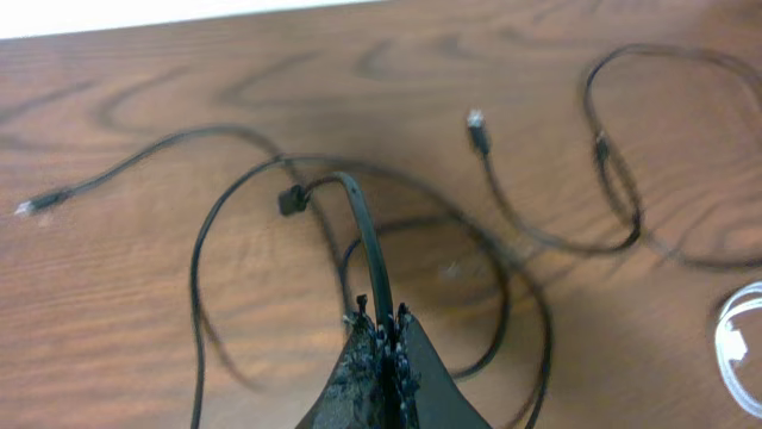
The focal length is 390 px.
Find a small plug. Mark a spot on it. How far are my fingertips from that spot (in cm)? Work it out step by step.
Where the fingertips would meet: at (376, 354), depth ≈ 9.5 cm
Small plug: at (292, 198), depth ≈ 32.6 cm
Forward = object depth - fingertip depth = 32.6 - 9.5 = 23.1 cm
Right of the fingertips ≈ -7.2 cm
Down from the fingertips ≈ -4.7 cm
Total distance = sqrt(forward^2 + right^2 + down^2) = sqrt(23.1^2 + (-7.2)^2 + (-4.7)^2) = 24.6 cm
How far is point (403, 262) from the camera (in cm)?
31.6
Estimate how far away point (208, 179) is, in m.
0.325
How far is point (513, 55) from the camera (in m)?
0.416
